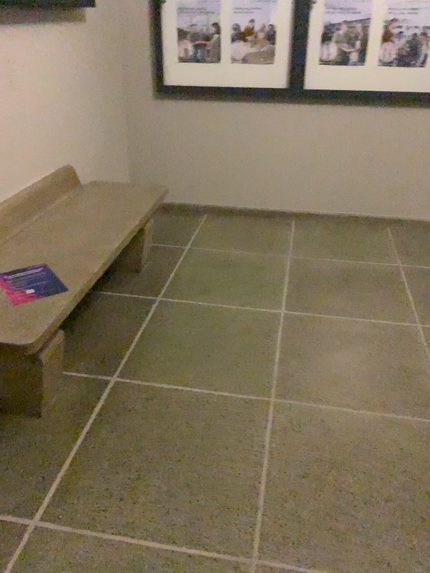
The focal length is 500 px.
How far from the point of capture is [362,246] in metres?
3.35

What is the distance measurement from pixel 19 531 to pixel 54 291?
81 centimetres

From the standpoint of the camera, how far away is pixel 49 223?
8.06 ft

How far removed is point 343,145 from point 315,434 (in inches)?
91.0

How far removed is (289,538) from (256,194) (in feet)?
8.90

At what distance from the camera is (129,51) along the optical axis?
3.47 meters

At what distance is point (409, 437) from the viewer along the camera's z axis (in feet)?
6.11

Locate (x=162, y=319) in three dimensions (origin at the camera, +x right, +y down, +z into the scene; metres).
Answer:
(-0.27, 0.17, 2.55)

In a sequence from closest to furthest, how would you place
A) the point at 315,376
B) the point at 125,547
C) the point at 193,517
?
the point at 125,547, the point at 193,517, the point at 315,376

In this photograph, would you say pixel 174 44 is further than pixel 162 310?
Yes

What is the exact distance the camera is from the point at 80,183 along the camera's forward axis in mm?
2987

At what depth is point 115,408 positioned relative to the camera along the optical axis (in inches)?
77.8

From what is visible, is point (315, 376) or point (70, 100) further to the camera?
point (70, 100)

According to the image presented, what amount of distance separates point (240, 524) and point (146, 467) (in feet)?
1.25

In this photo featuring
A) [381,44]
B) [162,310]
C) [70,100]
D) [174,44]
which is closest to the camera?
[162,310]

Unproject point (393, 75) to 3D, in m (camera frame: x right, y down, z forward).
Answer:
(1.16, -1.37, 3.24)

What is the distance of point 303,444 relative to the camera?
1826mm

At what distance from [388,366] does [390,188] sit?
179 cm

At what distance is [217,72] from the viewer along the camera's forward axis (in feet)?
11.2

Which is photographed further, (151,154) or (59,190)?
(151,154)

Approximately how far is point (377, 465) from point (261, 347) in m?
0.77

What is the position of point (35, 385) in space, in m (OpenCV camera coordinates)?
(-0.67, 0.37, 1.87)

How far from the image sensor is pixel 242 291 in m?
2.81
